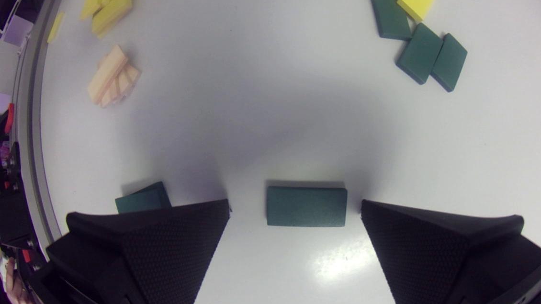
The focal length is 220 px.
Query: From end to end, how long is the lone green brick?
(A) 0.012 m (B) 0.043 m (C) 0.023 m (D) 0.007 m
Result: B
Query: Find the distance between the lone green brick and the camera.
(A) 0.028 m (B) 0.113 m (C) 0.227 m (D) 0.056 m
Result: B
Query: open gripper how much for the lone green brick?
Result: 0.021 m
